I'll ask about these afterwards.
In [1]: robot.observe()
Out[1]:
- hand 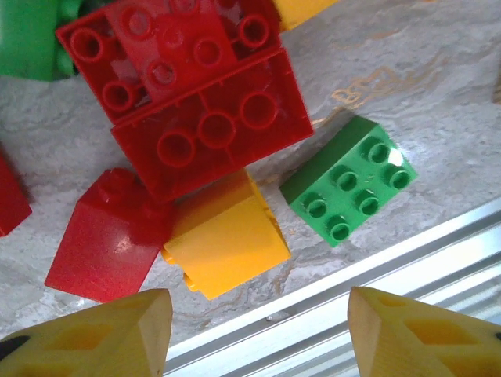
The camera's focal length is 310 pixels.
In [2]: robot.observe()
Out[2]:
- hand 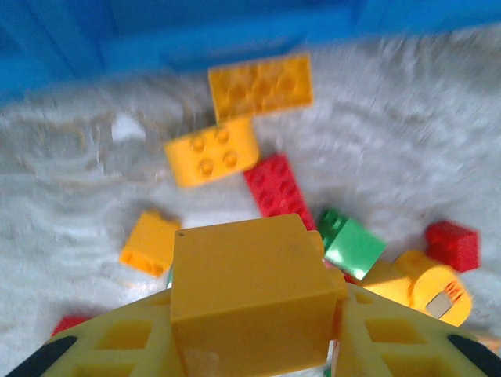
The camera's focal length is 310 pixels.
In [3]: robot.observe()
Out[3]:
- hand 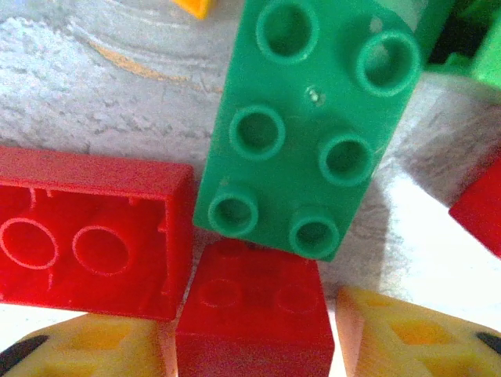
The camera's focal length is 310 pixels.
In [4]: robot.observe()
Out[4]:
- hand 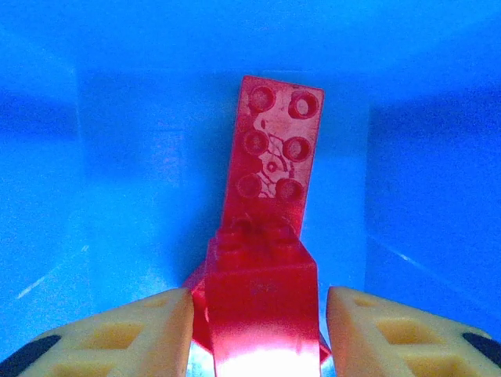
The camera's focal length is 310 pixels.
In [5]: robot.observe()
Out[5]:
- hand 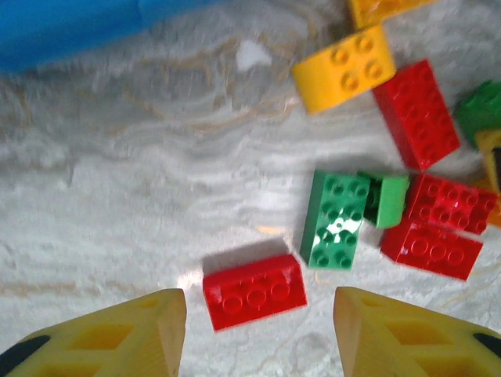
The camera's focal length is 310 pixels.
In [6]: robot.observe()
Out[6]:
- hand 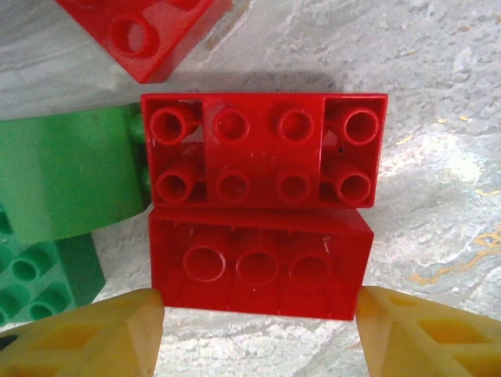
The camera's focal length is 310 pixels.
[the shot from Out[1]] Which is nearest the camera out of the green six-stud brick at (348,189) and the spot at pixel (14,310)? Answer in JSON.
{"value": "green six-stud brick at (348,189)"}
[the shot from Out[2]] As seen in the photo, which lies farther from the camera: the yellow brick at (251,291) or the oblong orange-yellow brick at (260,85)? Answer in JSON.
{"value": "oblong orange-yellow brick"}
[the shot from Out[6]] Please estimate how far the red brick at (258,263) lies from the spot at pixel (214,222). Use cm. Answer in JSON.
{"value_cm": 2.0}
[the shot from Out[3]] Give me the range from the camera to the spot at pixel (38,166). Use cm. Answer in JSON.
{"value_cm": 6.9}
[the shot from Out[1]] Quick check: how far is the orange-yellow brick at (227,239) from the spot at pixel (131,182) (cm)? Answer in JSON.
{"value_cm": 4.5}
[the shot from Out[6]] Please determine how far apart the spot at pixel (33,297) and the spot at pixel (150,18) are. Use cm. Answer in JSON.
{"value_cm": 9.5}
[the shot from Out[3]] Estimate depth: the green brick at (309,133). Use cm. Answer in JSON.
{"value_cm": 5.4}
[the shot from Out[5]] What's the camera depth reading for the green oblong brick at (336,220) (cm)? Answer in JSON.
{"value_cm": 19.8}
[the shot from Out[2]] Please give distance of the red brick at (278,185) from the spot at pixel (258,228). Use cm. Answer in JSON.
{"value_cm": 12.4}
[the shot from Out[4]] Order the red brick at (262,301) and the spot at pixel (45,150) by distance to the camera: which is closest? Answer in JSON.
{"value": "red brick at (262,301)"}
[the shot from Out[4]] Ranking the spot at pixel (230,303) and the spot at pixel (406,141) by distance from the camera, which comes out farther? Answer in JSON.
{"value": "spot at pixel (406,141)"}
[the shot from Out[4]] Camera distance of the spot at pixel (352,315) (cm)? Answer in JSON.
{"value_cm": 7.1}
